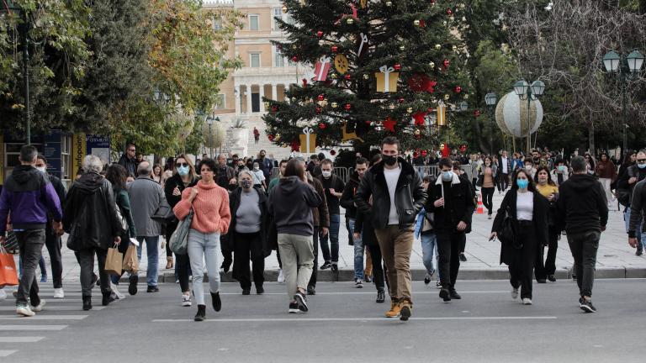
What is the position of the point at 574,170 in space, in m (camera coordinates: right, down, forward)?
(2.90, -0.13, 11.04)

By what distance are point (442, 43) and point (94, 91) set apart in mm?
10526

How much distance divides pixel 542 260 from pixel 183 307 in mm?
5346

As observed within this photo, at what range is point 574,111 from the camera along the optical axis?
44.1m

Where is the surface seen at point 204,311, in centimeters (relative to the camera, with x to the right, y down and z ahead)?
(-127, 140, 1030)

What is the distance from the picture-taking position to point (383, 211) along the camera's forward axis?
10.0 metres

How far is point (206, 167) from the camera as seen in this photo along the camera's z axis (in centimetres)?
1047

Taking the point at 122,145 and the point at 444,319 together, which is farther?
the point at 122,145

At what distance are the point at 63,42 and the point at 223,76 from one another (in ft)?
61.1

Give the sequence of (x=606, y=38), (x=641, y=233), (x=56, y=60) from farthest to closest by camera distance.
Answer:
(x=606, y=38) > (x=56, y=60) > (x=641, y=233)

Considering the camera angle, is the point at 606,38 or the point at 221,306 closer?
the point at 221,306

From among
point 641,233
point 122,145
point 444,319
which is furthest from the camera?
point 122,145

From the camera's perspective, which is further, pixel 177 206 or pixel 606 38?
pixel 606 38

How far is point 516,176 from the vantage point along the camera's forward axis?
38.0 feet

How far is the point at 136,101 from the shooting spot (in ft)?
88.8

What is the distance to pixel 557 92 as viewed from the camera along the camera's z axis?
51.6 meters

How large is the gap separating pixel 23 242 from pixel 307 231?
3.25m

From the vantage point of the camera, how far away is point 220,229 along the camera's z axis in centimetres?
1045

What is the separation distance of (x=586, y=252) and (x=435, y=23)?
62.4 feet

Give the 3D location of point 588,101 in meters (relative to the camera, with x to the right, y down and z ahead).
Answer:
(11.95, -3.62, 43.19)

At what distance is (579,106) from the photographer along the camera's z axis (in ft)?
148

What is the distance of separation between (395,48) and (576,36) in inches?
675

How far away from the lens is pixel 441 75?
29.5 metres
